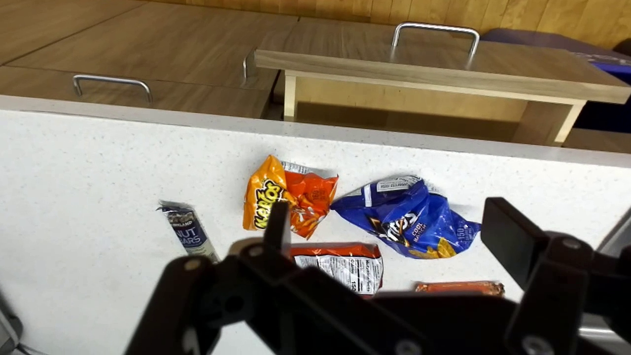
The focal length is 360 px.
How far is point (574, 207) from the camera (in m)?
0.449
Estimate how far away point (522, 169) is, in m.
0.421
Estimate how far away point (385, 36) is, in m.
0.498
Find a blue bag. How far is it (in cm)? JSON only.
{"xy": [393, 208], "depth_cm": 40.2}
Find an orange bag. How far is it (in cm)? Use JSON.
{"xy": [283, 181], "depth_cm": 39.0}
